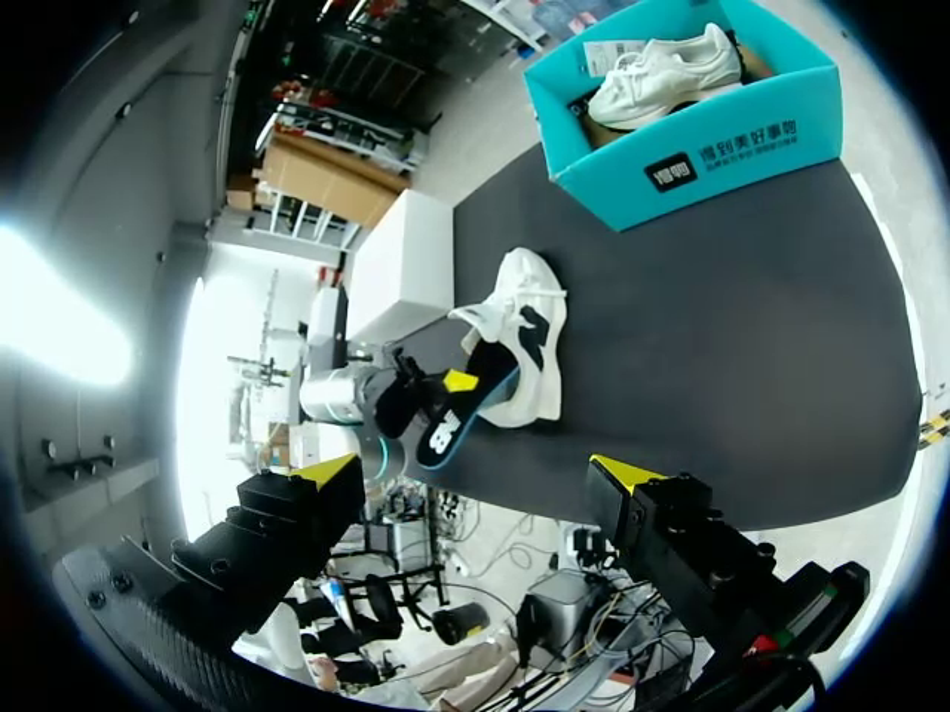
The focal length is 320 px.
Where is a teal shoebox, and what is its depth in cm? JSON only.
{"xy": [707, 155], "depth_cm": 22.0}
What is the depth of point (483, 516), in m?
1.622
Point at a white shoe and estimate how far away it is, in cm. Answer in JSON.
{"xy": [523, 315], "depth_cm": 44.7}
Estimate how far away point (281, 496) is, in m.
0.061
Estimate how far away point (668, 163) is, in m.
0.250
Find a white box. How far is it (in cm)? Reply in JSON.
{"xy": [404, 267], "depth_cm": 63.9}
